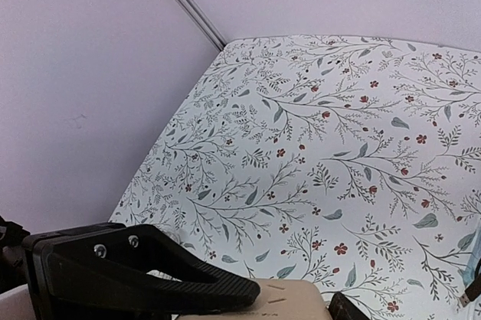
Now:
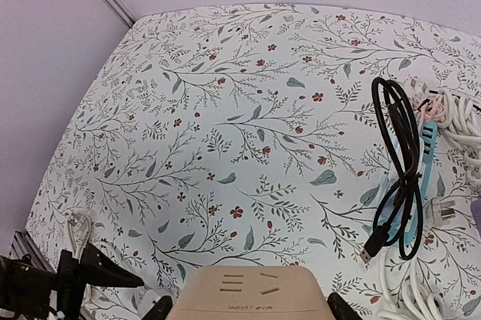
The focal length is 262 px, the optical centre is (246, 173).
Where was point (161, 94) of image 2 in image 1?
[261, 122]
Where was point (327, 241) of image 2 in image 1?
[425, 283]
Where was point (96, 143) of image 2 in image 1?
[188, 163]
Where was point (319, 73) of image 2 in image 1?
[422, 115]
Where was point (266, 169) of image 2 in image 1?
[372, 208]
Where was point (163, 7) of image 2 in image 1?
[255, 32]
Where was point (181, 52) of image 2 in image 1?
[281, 80]
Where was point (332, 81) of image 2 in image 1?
[434, 123]
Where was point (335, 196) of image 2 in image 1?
[436, 239]
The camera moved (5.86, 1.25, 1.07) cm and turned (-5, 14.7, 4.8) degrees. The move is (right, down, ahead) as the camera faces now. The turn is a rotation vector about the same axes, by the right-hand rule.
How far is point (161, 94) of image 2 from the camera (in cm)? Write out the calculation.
Same point in image 1: (261, 122)
Lens distortion: too large to triangulate
Depth ≈ 48.0 cm
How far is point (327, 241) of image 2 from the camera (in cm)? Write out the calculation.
Same point in image 1: (425, 283)
Lens distortion: too large to triangulate
Depth ≈ 29.0 cm
